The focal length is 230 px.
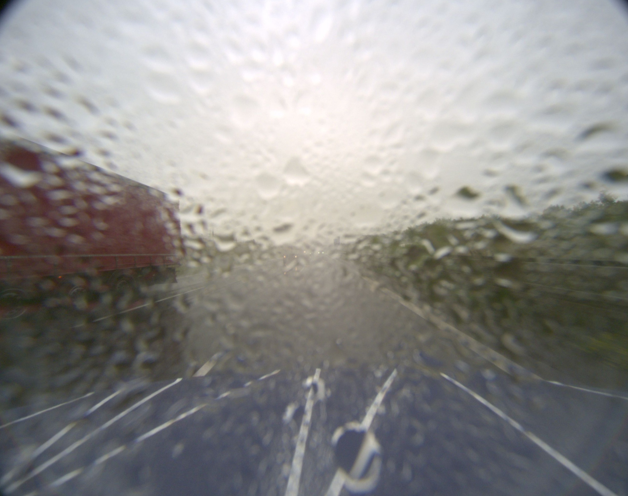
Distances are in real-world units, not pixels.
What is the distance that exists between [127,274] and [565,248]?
4090cm

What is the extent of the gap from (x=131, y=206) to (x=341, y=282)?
28.4 ft

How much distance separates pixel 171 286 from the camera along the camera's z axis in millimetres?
10125

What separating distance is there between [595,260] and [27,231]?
1516 inches

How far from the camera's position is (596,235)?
29.2m

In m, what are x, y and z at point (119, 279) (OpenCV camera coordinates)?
(-5.72, 0.96, 7.00)

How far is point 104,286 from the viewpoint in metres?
6.64

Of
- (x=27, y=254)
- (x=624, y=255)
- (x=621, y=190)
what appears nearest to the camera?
(x=27, y=254)

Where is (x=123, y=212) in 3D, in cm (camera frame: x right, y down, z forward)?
(-591, -108, 744)

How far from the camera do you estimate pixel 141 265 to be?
26.2 feet

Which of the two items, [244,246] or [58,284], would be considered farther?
[244,246]

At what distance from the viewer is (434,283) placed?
9530mm

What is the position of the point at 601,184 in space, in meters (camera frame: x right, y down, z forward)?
(71.00, -15.53, 55.57)

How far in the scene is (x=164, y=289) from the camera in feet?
31.5

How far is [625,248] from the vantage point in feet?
70.5

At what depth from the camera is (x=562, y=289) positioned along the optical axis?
16.0ft

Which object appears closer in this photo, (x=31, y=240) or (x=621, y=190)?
(x=31, y=240)

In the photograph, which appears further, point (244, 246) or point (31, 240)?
point (244, 246)

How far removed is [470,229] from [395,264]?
59943mm

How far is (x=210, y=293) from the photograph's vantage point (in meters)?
9.30

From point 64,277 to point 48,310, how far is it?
0.78 m

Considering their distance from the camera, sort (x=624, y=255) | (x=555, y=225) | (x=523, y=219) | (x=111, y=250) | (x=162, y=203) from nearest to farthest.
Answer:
(x=111, y=250)
(x=162, y=203)
(x=624, y=255)
(x=555, y=225)
(x=523, y=219)

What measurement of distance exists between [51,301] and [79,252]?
1.27 metres
